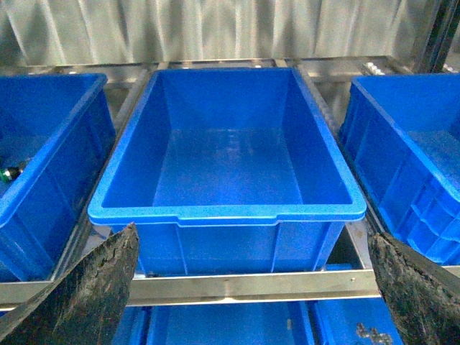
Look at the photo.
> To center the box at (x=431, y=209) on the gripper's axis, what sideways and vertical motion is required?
right: 0.281 meters, down: 0.176 meters
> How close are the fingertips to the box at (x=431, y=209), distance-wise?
0.417 meters
